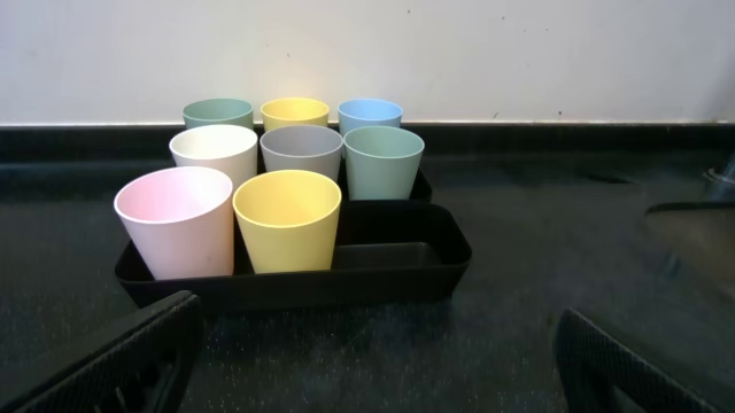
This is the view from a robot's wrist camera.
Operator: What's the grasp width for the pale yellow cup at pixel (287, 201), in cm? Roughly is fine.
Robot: Probably around 7 centimeters.
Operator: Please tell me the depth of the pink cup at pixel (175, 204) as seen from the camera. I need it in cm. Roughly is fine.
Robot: Maybe 28 centimeters.
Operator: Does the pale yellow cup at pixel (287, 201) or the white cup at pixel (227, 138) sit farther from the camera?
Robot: I'd go with the white cup.
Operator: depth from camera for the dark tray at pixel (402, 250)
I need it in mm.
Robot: Maybe 346 millimeters.
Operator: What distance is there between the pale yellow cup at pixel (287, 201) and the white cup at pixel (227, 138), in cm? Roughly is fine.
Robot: Approximately 11 centimeters.
